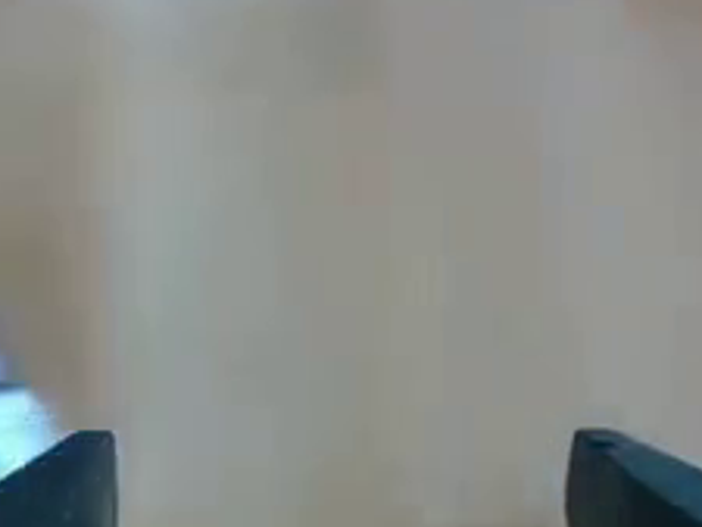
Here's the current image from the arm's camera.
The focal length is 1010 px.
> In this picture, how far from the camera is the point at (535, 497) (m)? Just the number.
0.162
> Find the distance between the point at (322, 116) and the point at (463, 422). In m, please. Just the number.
0.057
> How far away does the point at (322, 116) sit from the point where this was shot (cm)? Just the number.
17.7
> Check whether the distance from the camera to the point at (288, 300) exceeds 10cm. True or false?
True
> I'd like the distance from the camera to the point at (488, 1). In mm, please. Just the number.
190
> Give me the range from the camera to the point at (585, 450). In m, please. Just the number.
0.107
